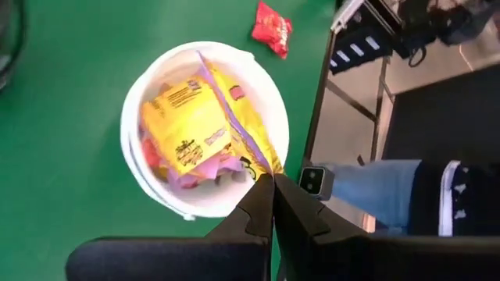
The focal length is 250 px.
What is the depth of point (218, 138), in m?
0.235
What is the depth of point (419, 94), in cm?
202.4
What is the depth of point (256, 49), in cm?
39.1
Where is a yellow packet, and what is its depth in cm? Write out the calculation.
Pixel: (184, 123)
Edge pixels: (167, 90), (208, 157)
Size in the image = √((208 − 167)² + (157 − 90)²) = 79 px
Actual size ≈ 7.3 cm
Distance from the camera = focal length × actual size / size in the image = 250 × 7.3 / 79 = 23.1 cm
